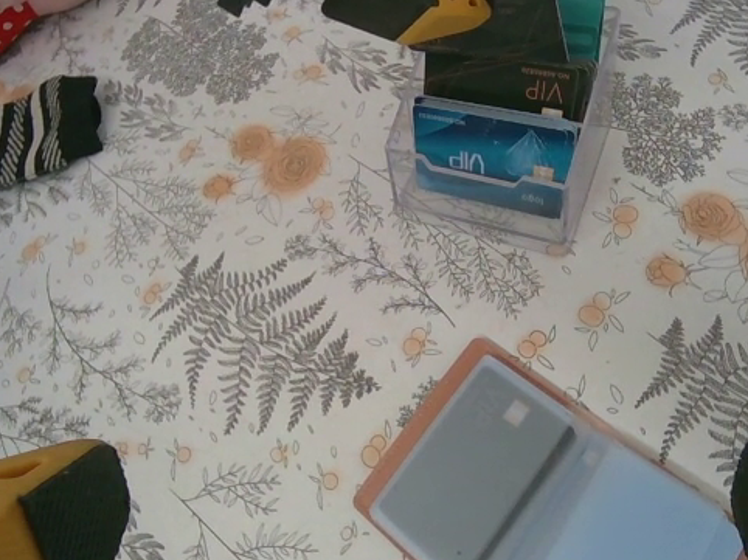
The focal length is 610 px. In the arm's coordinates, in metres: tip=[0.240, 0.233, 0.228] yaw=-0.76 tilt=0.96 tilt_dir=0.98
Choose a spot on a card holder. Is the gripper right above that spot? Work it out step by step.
Card holder: pixel (609, 539)
Where the gripper would land: (544, 530)
Gap right in the picture: about 0.027 m
Gap up in the picture: about -0.004 m
Picture right, in the arm's axes = (cos(yaw), sin(yaw)) = (cos(-0.76), sin(-0.76)) = (0.725, -0.689)
Picture up, in the arm's axes = (-sin(yaw), cos(yaw)) = (0.689, 0.725)
Move = gap right * picture right + gap up * picture up = 0.027 * (0.725, -0.689) + (-0.004) * (0.689, 0.725) = (0.017, -0.022) m
New position = tip + move = (0.240, 0.233) + (0.017, -0.022) = (0.257, 0.211) m
Length of the move = sqrt(0.017^2 + (-0.022)^2) = 0.028 m
Lined up (within 0.02 m)? 0.028 >= 0.02, so no
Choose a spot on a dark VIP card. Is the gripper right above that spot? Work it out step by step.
Dark VIP card: pixel (506, 84)
Where the gripper would land: (544, 530)
Gap right in the picture: about 0.005 m (measured in the arm's xy plane; from this camera angle, the point appears left of the landing spot)
Gap up in the picture: about 0.213 m
Picture right, in the arm's axes = (cos(yaw), sin(yaw)) = (cos(-0.76), sin(-0.76)) = (0.725, -0.689)
Picture up, in the arm's axes = (-sin(yaw), cos(yaw)) = (0.689, 0.725)
Move = gap right * picture right + gap up * picture up = 0.005 * (0.725, -0.689) + 0.213 * (0.689, 0.725) = (0.150, 0.151) m
New position = tip + move = (0.240, 0.233) + (0.150, 0.151) = (0.390, 0.384) m
Length of the move = sqrt(0.150^2 + 0.151^2) = 0.213 m
Lined up (within 0.02 m)? 0.213 >= 0.02, so no
